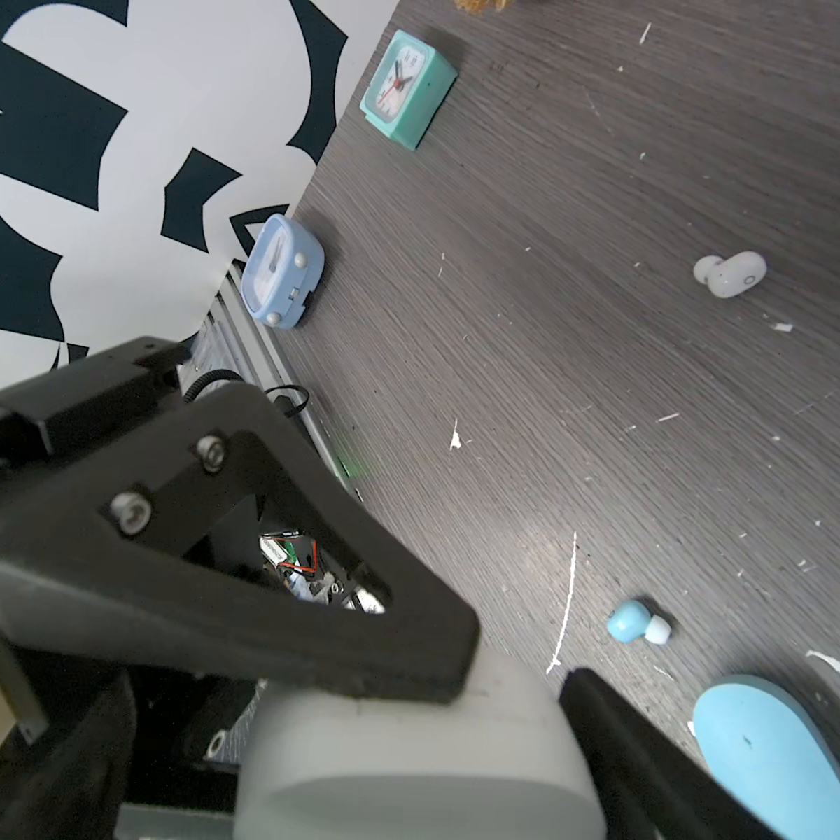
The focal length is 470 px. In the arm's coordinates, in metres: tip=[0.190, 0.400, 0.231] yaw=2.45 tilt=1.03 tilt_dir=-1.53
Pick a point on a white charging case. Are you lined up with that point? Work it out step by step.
White charging case: at (408, 755)
Spot straight below the gripper: (662, 596)
Offset right in the picture: about 0.029 m, ignoring height (the point only appears left of the landing spot because of the viewpoint)
Offset up in the picture: about 0.001 m
Picture right, in the arm's axes = (cos(yaw), sin(yaw)) = (cos(2.45), sin(2.45)) = (-0.770, 0.638)
Picture up, in the arm's axes = (-sin(yaw), cos(yaw)) = (-0.638, -0.770)
Move = offset right * picture right + offset up * picture up = 0.029 * (-0.770, 0.638) + 0.001 * (-0.638, -0.770) = (-0.023, 0.018) m
New position = tip + move = (0.190, 0.400) + (-0.023, 0.018) = (0.167, 0.418) m
Distance to move = sqrt((-0.023)^2 + 0.018^2) = 0.029 m
Lined up (within 0.02 m)? 0.029 >= 0.02, so no
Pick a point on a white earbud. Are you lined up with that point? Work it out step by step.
White earbud: at (731, 272)
Spot straight below the gripper: (662, 596)
Offset right in the picture: about 0.051 m
Offset up in the picture: about 0.138 m
Picture right, in the arm's axes = (cos(yaw), sin(yaw)) = (cos(2.45), sin(2.45)) = (-0.770, 0.638)
Picture up, in the arm's axes = (-sin(yaw), cos(yaw)) = (-0.638, -0.770)
Move = offset right * picture right + offset up * picture up = 0.051 * (-0.770, 0.638) + 0.138 * (-0.638, -0.770) = (-0.127, -0.074) m
New position = tip + move = (0.190, 0.400) + (-0.127, -0.074) = (0.063, 0.326) m
Distance to move = sqrt((-0.127)^2 + (-0.074)^2) = 0.147 m
Lined up (within 0.02 m)? 0.147 >= 0.02, so no
